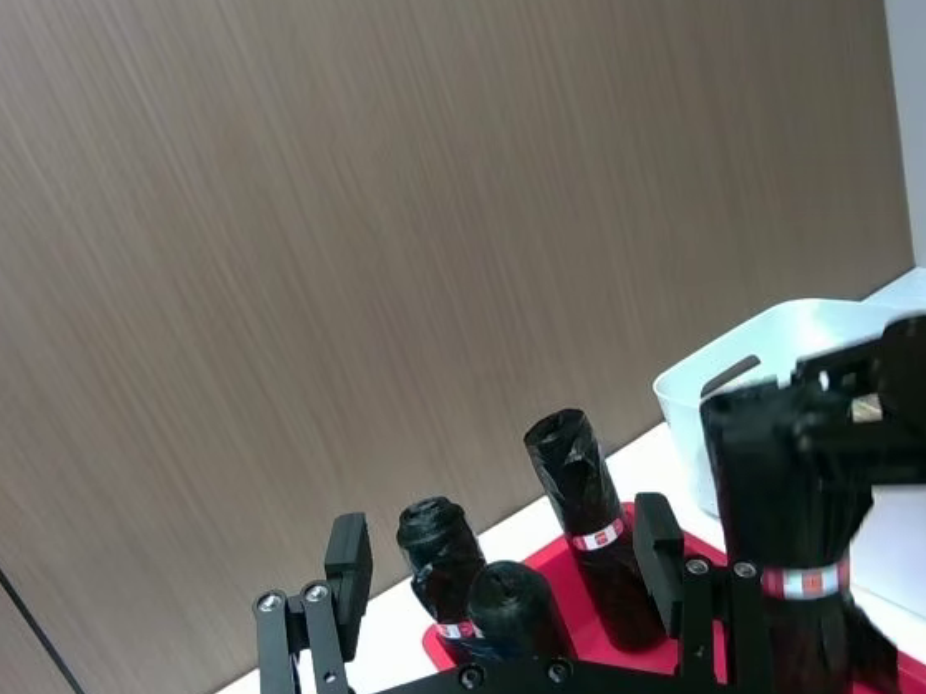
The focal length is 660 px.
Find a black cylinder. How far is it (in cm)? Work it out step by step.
Position in the image: (562, 443)
Opposite edges: (550, 415), (643, 648)
Span in pixels = √((643 − 550)² + (648 − 415)²) = 251 px
Physical span ≈ 16.5 cm
Depth = focal length × physical span / span in pixels = 660 × 16.5 / 251 = 43.4 cm
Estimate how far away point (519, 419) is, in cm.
61.2
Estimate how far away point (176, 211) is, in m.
0.465
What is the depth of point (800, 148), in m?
0.711
